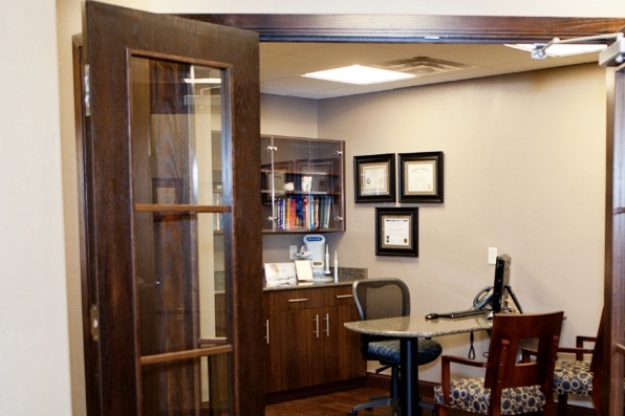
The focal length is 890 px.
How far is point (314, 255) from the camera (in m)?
7.238
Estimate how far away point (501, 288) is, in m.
5.473
